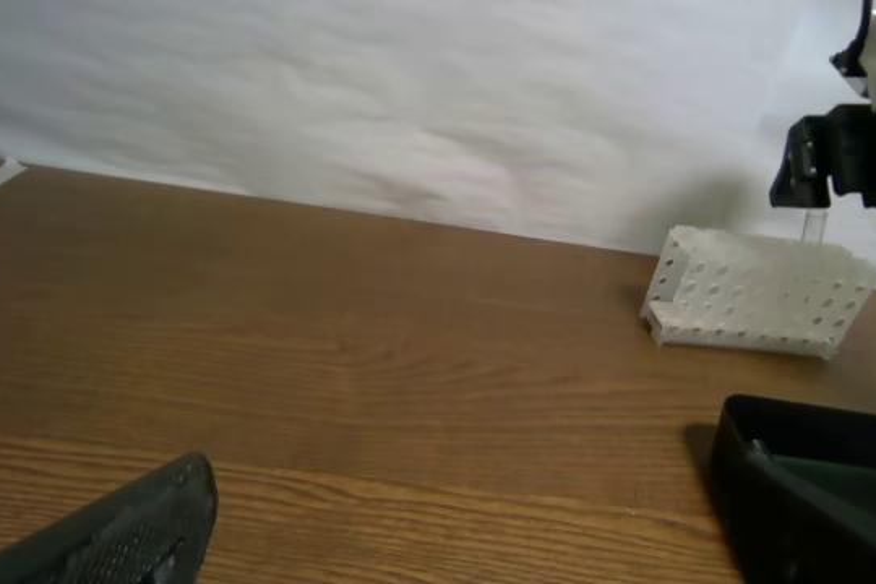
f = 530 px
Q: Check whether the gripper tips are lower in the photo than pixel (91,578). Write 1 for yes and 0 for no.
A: 0
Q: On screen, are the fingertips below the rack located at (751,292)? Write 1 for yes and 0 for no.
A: 1
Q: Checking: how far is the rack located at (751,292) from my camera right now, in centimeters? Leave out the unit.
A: 45.8
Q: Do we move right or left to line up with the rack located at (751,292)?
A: right
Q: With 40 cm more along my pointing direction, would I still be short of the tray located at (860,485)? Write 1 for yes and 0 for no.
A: 0
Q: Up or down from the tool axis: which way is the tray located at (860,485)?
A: down
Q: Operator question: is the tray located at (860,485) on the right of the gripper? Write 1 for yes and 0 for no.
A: 1
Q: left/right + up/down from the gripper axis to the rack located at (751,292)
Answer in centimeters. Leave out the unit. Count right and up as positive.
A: (22.6, -13.0)
